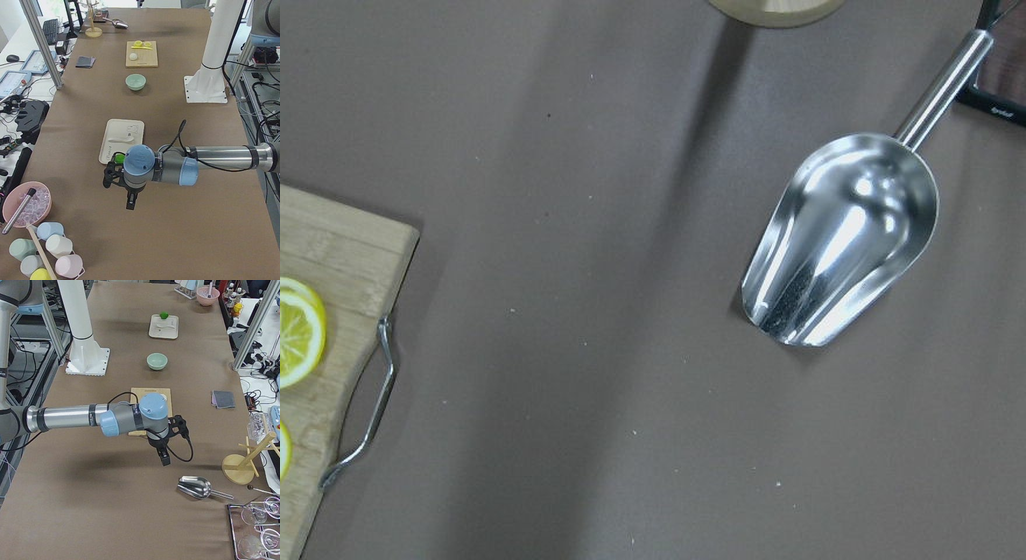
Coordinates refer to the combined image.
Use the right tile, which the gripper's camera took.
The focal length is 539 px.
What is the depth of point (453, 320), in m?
0.369
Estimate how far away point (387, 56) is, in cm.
39.4
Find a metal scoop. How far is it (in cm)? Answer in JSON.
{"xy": [841, 257], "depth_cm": 36.0}
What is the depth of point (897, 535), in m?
0.360
